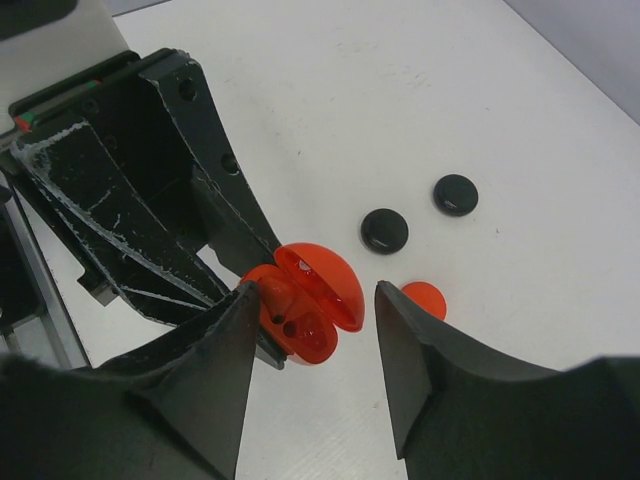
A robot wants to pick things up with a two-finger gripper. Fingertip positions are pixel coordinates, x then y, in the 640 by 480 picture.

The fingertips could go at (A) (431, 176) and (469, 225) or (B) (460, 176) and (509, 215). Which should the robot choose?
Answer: A

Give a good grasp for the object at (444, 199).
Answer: [[427, 180], [477, 218]]

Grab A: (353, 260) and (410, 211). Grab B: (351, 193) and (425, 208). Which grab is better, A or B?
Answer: A

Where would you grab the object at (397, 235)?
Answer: [[353, 217], [411, 252]]

